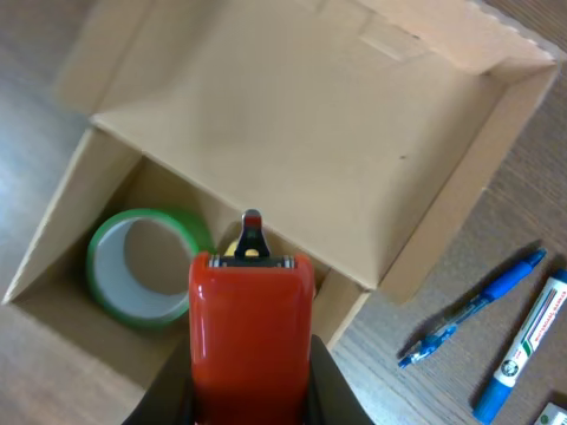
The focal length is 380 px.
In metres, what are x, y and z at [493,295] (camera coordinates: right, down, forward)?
(0.163, 0.065, 0.314)

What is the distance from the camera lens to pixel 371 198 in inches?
8.57

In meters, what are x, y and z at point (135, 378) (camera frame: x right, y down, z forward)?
(-0.096, 0.107, 0.240)

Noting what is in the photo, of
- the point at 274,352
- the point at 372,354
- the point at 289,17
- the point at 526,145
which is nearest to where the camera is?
the point at 274,352

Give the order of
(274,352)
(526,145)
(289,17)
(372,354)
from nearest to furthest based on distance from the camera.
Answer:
(274,352) < (289,17) < (526,145) < (372,354)

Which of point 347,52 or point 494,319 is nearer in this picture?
point 347,52

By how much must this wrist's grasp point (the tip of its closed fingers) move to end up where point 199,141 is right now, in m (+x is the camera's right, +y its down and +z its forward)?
(-0.040, -0.075, 0.119)

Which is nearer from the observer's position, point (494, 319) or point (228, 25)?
point (228, 25)

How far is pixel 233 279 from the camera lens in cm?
7.0

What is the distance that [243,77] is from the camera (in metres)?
0.211

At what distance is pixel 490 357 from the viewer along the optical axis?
33.2cm

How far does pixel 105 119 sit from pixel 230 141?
0.243 ft

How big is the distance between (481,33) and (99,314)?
29.1 centimetres

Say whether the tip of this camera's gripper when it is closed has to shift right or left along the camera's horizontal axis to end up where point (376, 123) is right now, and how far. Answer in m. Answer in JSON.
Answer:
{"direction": "right", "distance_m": 0.058}

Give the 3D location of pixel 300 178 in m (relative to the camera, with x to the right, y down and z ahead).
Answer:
(0.009, -0.019, 0.216)

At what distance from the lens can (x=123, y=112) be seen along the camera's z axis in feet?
0.696

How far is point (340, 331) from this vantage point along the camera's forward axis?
0.752 feet

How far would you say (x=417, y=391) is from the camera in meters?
0.339

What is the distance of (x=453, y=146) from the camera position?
0.214 m

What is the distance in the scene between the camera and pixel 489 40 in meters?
0.187

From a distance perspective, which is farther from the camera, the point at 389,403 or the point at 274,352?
the point at 389,403

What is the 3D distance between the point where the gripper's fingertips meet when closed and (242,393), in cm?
2.4

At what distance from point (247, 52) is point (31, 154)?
23.3 cm

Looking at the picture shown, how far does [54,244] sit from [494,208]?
330 mm

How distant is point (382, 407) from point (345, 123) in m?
0.260

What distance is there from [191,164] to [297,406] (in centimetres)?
16.6

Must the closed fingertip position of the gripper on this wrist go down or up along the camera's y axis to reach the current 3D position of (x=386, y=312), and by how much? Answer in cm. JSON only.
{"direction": "down", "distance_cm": 4.9}
